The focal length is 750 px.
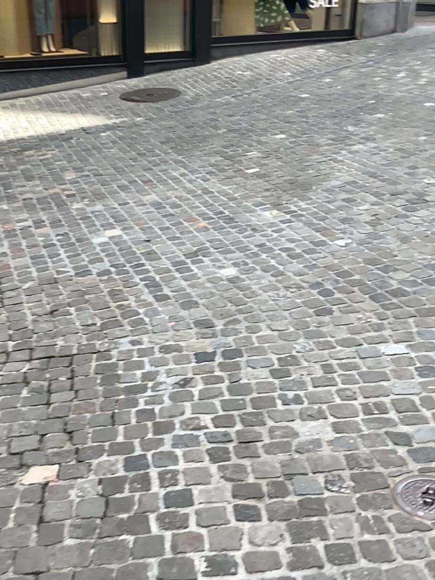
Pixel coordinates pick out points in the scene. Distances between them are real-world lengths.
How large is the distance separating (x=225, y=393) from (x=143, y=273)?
53.6 inches

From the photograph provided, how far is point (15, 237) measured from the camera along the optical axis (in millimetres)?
4751

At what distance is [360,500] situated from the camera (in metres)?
2.25

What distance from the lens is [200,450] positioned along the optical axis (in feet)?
8.33

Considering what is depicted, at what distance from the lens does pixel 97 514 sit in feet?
7.37

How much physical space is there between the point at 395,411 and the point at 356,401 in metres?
0.15

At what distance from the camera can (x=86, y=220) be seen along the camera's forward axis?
4952mm

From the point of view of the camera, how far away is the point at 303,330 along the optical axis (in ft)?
10.9

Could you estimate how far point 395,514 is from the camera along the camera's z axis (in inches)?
85.6

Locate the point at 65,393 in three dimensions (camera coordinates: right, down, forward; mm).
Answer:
(-602, 413, 2954)

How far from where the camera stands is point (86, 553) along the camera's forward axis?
209 cm

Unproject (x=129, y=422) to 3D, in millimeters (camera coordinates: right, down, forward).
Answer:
(-321, 483, 2732)

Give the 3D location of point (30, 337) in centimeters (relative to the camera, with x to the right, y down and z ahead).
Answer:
(-87, 22, 346)

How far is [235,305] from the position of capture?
142 inches
